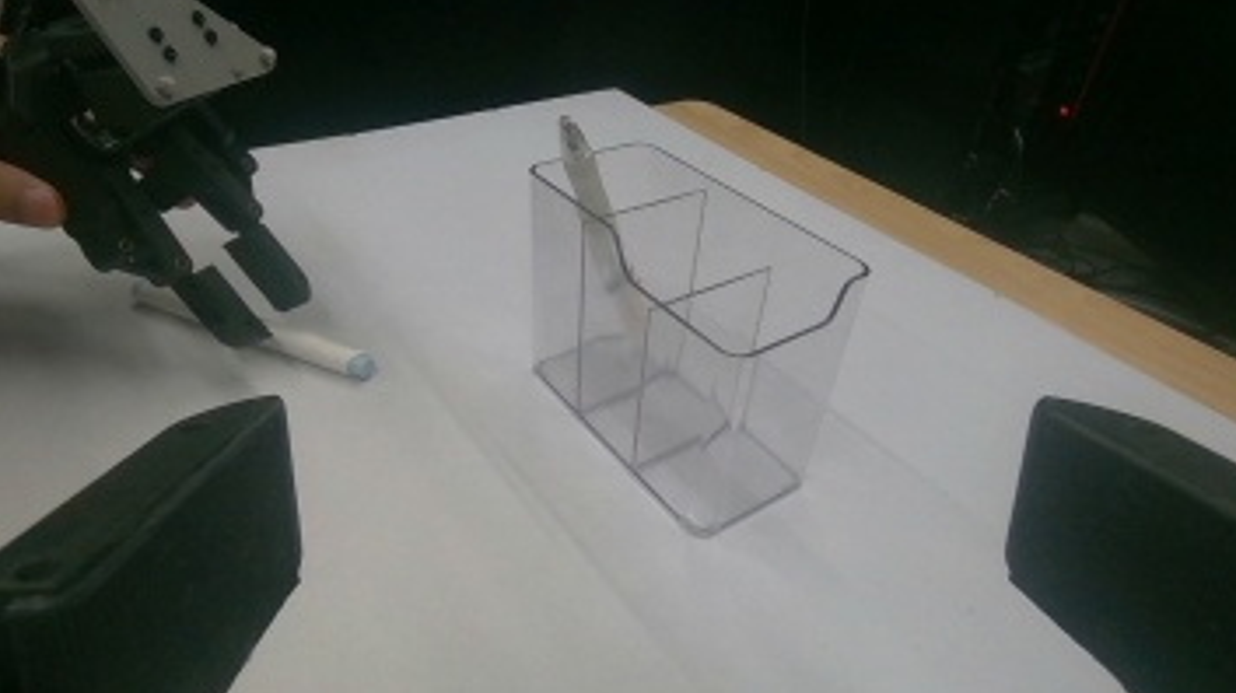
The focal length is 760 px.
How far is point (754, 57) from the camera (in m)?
1.437
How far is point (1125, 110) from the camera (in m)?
1.687
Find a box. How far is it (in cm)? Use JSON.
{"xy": [698, 295], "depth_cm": 27.3}
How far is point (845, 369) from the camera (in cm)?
37.6
